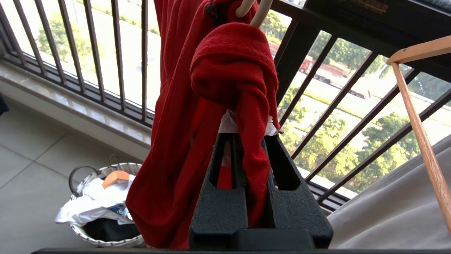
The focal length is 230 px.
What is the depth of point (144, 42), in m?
0.90
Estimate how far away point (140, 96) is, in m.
1.15
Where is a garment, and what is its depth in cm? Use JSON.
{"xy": [100, 202], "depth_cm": 86.9}
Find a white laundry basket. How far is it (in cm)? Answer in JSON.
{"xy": [129, 167], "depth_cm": 100.1}
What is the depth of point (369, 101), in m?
0.76
